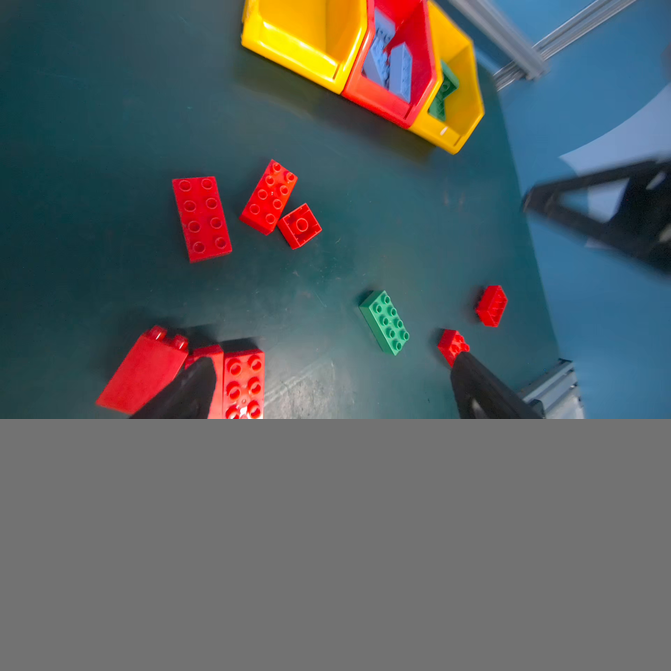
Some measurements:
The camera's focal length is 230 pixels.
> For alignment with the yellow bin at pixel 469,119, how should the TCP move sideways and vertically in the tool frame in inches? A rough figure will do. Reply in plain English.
The move is 9 in to the right and 2 in up.
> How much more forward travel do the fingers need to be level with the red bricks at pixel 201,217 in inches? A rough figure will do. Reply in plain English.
Close to 5 in.
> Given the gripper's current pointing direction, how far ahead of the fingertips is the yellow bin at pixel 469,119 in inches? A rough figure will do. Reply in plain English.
It's 14 in.
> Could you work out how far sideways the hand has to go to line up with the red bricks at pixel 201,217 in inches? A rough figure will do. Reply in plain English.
Close to 4 in to the left.
